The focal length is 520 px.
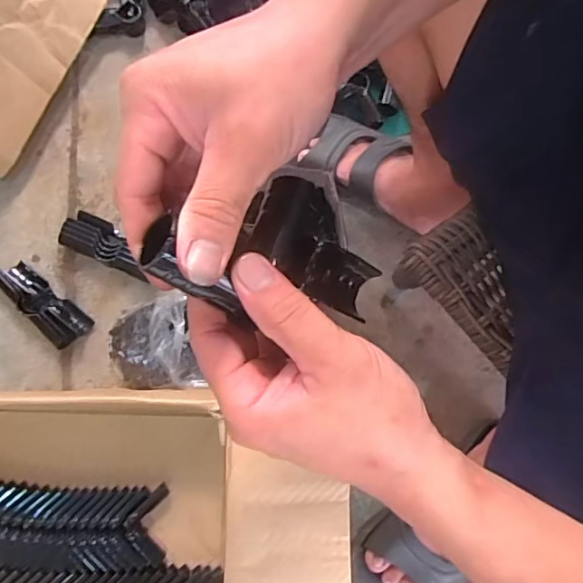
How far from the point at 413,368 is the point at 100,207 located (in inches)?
19.04

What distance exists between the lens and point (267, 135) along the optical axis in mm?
220

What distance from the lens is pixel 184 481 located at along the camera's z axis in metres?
0.647

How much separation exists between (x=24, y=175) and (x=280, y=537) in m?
0.582

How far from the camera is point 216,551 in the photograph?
0.630m

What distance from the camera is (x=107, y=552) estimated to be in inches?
23.42

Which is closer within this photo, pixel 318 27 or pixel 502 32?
pixel 318 27

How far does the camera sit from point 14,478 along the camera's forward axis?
63.4cm

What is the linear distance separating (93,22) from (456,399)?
2.381 feet

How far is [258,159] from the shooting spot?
221 mm

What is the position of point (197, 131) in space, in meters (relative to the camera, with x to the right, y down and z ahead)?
(-0.041, -0.070, 0.229)

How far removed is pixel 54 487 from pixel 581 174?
2.134 ft

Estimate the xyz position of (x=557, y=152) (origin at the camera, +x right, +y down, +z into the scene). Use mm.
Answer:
(199, -104, 402)

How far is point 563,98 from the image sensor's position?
0.388m

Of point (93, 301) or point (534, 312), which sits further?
point (93, 301)

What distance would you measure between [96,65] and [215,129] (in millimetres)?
643

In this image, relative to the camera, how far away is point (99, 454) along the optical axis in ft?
2.114

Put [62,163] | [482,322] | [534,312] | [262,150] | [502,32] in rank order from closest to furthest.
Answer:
[262,150] < [502,32] < [534,312] < [482,322] < [62,163]

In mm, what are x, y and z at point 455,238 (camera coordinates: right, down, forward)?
(160, -51, 518)

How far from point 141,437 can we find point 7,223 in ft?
1.145

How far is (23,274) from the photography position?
67.8 centimetres

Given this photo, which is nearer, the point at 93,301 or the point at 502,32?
the point at 502,32

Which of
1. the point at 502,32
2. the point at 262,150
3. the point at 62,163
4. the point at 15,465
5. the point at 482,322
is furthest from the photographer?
the point at 62,163
